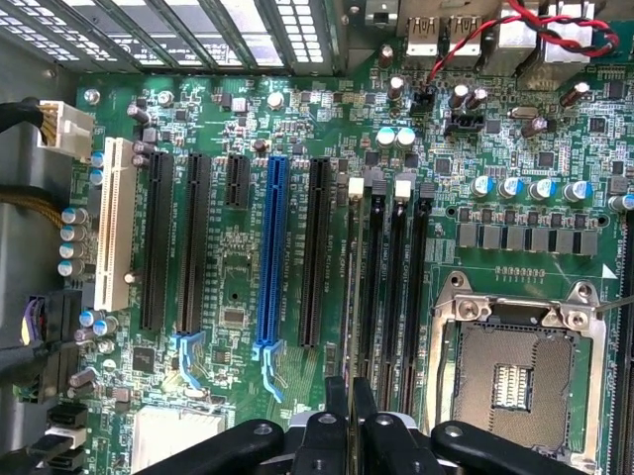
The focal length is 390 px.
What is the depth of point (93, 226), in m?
0.206
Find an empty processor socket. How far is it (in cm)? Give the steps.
Position in the image: (515, 380)
Opposite edges: (455, 381), (568, 391)
Span in the image = sqrt((568 - 455)^2 + (391 - 381)^2) = 113 px
Physical span: about 5.1 cm
Depth = focal length * physical span / span in the image = 390 * 5.1 / 113 = 17.6 cm
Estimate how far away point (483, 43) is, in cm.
17.0
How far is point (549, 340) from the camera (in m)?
0.177
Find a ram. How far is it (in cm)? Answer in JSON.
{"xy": [349, 317], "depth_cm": 19.0}
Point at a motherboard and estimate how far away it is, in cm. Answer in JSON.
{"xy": [229, 257], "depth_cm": 19.9}
